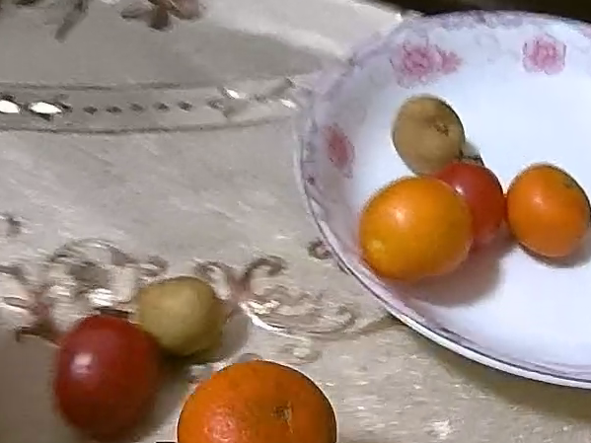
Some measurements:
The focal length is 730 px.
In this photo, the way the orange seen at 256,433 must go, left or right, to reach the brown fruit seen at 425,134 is right.
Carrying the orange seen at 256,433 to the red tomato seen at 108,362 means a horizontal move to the left in the frame.
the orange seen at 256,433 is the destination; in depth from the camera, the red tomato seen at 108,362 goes closer
